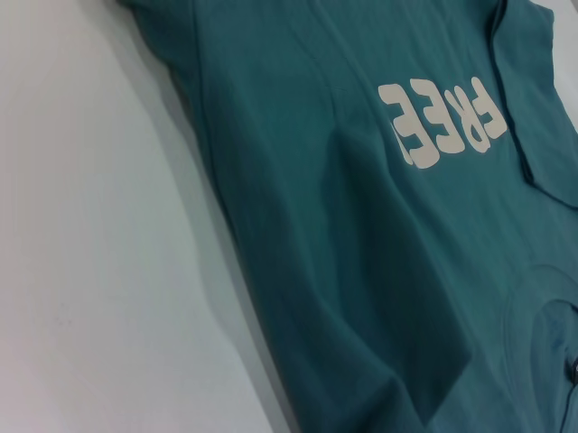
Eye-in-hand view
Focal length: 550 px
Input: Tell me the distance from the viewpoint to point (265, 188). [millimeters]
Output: Close to 196 mm.
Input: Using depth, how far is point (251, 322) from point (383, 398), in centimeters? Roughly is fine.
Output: 5 cm or so.
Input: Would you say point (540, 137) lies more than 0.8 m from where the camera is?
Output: no
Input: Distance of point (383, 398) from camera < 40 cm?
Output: yes
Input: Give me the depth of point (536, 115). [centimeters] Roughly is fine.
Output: Roughly 47 cm from the viewpoint.
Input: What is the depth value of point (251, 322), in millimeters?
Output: Point (251, 322) sits about 196 mm away.
